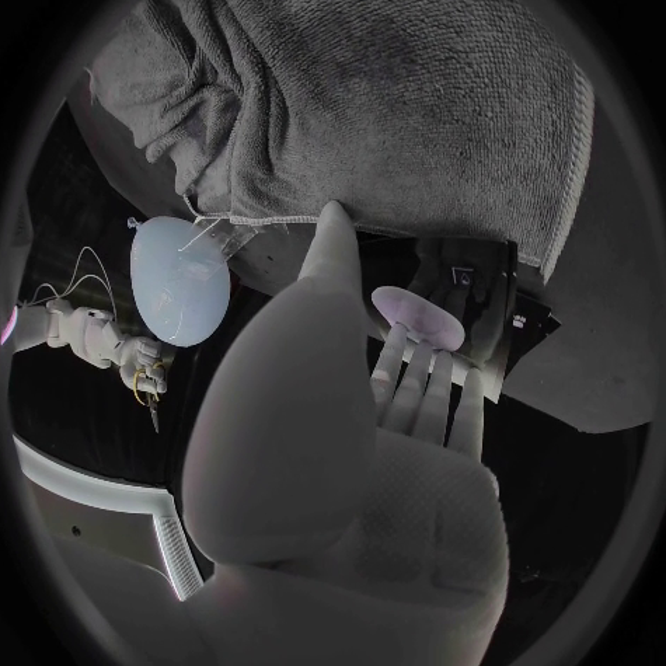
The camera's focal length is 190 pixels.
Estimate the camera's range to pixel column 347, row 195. Approximately 0.092 m.
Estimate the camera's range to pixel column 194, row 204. Approximately 0.153 m.
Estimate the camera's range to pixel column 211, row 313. Approximately 0.290 m.
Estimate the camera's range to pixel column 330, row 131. Approximately 0.065 m.
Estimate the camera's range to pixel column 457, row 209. Approximately 0.067 m.
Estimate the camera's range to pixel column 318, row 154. Approximately 0.077 m.
